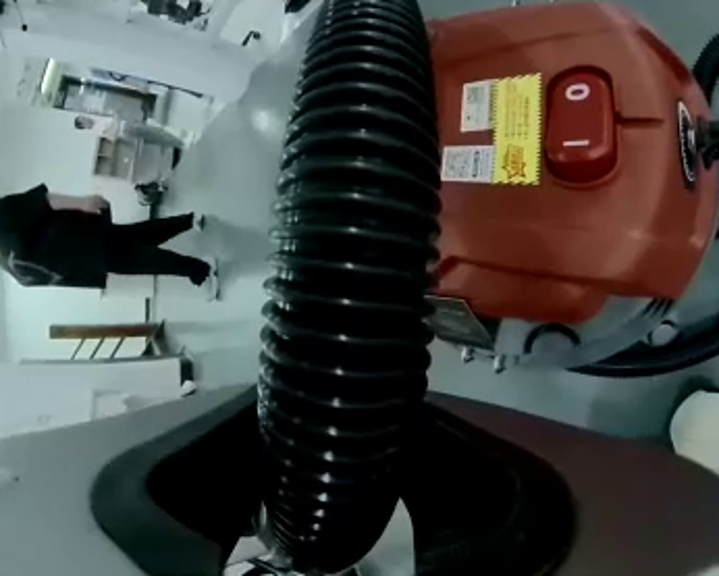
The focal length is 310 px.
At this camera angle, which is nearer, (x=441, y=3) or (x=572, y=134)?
(x=572, y=134)

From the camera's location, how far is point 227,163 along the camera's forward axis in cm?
167.2

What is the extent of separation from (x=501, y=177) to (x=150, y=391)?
2.640 metres

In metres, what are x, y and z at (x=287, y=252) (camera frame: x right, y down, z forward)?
(-0.019, -0.009, 0.080)

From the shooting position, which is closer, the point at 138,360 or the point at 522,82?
the point at 522,82

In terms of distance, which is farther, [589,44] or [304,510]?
[589,44]

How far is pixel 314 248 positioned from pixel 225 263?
5.909 ft

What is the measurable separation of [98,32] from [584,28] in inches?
68.34

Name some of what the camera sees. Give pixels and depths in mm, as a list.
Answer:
- black ribbed vacuum hose (345, 233): 74 mm

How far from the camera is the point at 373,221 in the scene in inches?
2.98

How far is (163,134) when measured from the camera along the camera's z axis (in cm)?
342.0

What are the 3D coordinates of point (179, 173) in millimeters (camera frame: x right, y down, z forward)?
(-1858, -1136, 2790)

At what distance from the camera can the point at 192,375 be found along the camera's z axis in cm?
232.2

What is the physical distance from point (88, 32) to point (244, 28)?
74.79 inches

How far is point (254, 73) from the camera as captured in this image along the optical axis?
1385 millimetres

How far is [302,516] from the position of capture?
0.084 meters

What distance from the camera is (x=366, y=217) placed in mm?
76

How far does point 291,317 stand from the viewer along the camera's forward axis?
0.260 feet
